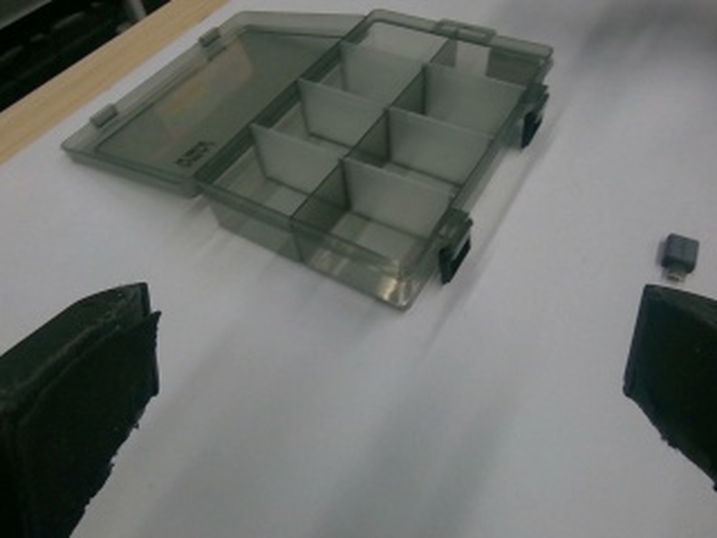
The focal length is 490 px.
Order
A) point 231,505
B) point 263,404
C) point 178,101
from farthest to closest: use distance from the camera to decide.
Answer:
point 178,101 > point 263,404 > point 231,505

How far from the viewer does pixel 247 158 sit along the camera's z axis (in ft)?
0.950

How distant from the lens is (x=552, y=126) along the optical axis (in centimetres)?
32.5

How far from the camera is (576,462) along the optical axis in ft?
0.669

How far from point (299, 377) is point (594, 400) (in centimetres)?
13.5

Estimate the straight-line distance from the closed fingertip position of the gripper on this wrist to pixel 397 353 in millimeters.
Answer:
129

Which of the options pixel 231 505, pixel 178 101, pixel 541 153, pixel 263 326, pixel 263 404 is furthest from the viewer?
pixel 178 101

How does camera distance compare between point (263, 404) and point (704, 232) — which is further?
point (704, 232)

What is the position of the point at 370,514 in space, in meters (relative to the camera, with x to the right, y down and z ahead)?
(0.005, 0.100, 0.197)

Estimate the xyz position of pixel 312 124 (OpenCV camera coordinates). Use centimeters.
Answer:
(-3.1, -9.6, 32.2)

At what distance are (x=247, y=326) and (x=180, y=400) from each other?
4.8 centimetres

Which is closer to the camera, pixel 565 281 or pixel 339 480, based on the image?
pixel 339 480

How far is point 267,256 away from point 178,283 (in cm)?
5.2

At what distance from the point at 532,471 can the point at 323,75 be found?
0.862 feet

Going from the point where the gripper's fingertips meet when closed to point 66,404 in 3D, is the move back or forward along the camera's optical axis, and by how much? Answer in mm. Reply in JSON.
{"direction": "back", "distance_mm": 53}

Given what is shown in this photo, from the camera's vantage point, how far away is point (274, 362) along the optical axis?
238 mm

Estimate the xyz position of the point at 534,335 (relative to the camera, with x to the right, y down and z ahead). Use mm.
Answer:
(85, 32, 239)

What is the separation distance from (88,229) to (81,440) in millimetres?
270

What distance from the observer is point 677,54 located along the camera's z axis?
36.1 centimetres

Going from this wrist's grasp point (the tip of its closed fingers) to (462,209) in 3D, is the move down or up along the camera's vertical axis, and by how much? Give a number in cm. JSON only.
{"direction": "up", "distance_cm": 3.7}

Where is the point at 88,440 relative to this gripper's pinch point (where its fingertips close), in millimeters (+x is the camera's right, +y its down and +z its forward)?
(-44, 16, -48)

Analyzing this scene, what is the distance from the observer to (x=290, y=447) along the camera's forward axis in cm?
21.4

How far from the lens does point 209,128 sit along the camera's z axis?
1.117 ft

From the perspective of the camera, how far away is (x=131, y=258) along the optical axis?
28.1cm

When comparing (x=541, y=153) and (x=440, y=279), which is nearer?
(x=440, y=279)

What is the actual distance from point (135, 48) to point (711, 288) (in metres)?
0.497

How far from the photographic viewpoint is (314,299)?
0.844 feet
